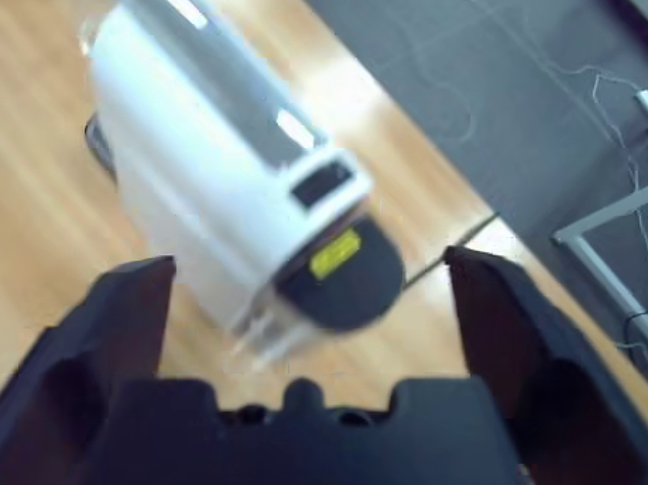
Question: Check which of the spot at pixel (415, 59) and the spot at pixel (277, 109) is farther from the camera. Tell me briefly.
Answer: Probably the spot at pixel (415, 59).

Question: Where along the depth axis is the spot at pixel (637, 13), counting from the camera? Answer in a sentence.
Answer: The camera is 310 centimeters from the spot at pixel (637, 13).

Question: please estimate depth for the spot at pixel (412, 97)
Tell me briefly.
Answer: 187 centimeters, roughly.

